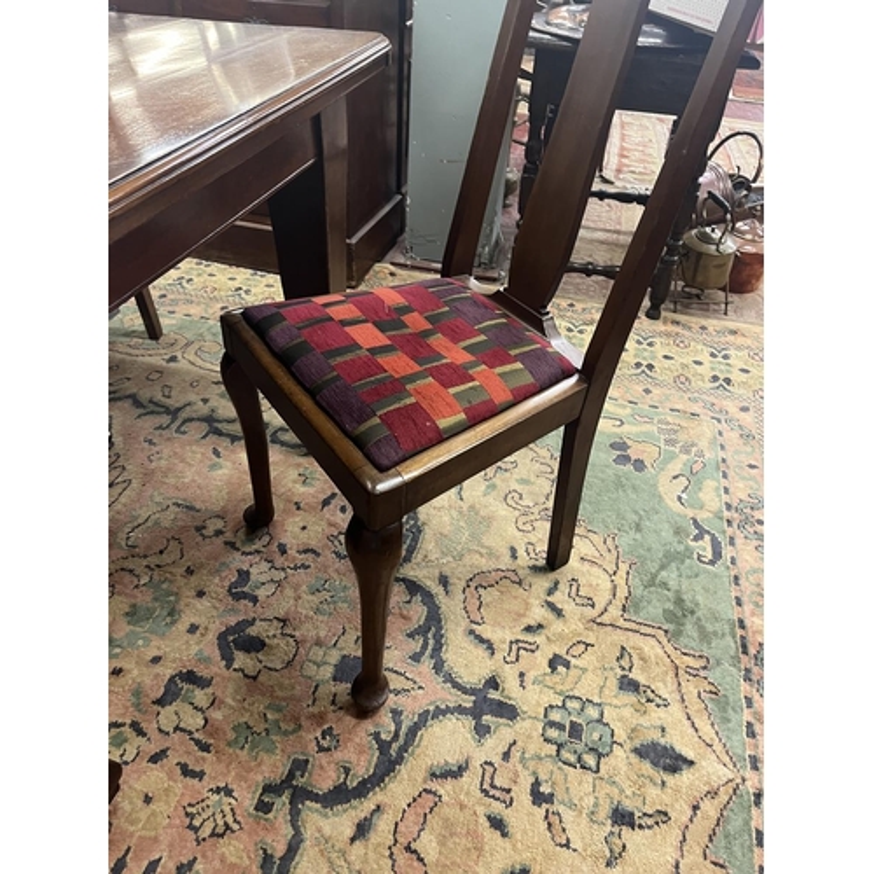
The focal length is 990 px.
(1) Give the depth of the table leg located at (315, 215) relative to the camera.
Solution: 204.2 centimetres
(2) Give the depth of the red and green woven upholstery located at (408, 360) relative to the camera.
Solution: 173.0 centimetres
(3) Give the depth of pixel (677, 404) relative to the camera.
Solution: 273.4 centimetres
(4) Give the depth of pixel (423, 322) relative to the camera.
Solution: 185.1 centimetres
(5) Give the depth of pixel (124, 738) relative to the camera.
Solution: 177.4 centimetres
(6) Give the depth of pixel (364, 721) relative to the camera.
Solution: 182.7 centimetres
